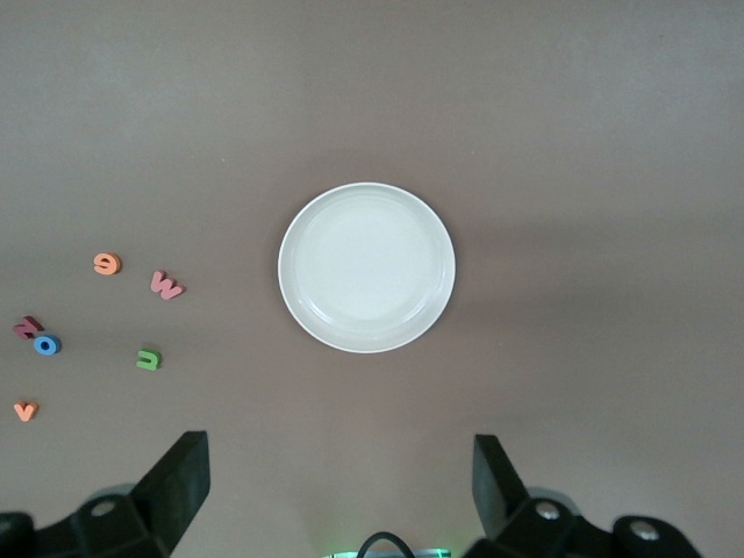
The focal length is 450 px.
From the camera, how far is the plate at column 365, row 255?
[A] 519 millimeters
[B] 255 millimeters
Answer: [A]
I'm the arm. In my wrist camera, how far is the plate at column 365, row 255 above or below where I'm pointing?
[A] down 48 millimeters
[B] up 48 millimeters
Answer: [B]
